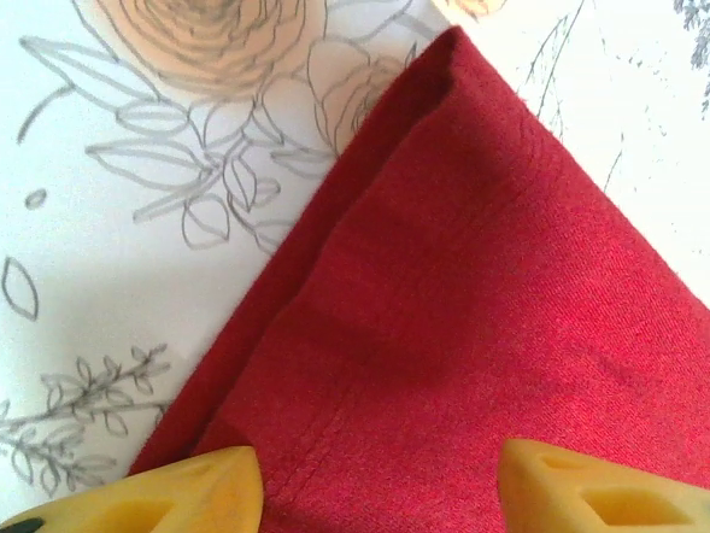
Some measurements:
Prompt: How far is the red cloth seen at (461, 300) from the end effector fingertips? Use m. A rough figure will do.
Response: 0.04

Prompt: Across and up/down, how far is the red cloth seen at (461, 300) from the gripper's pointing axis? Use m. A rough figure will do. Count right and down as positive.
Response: (0.02, -0.02)

